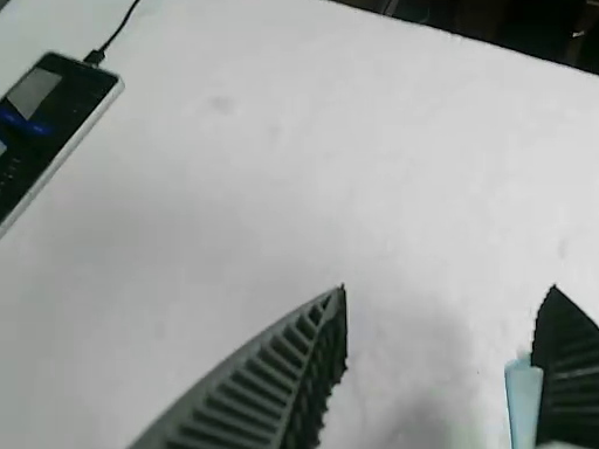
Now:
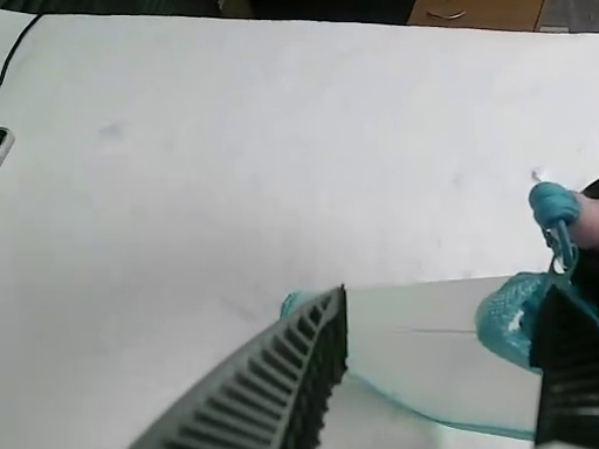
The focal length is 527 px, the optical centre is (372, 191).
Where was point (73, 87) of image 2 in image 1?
[192, 46]
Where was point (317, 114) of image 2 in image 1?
[429, 136]
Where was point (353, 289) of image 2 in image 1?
[427, 339]
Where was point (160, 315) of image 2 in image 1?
[230, 310]
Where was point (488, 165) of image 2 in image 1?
out of view
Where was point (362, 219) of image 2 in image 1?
[451, 264]
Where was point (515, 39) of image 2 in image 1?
out of view
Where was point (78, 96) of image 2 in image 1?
[196, 57]
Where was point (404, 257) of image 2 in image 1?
[487, 319]
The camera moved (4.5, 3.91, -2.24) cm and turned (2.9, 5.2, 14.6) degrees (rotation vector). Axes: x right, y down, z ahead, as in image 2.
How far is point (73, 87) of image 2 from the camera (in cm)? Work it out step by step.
In image 1: (192, 46)
Lens distortion: small
Without the rotation = (192, 46) rotated by (-2.9, -5.2, -14.6) degrees = (111, 126)
Shift in y = 126 - 87 = 39 px
Pixels from centre = 126 - 191 = -65 px
Depth = (focal length · move down - pixels from centre · move ahead) / shift = (527 · 3.91 - (-65) · (-2.24)) / 39 = (2060.57 - 145.6) / 39 = 1914.97 / 39 = 49.1 cm
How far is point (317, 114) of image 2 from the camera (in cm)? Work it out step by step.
In image 1: (429, 136)
Lens distortion: small
Without the rotation = (429, 136) rotated by (-2.9, -5.2, -14.6) degrees = (369, 156)
Shift in x = 369 - 317 = 52 px
Pixels from centre = 369 - 372 = -3 px
Depth = (focal length · move right - pixels from centre · move ahead) / shift = (527 · 4.5 - (-3) · (-2.24)) / 52 = (2371.5 - 6.72) / 52 = 2364.78 / 52 = 45.5 cm
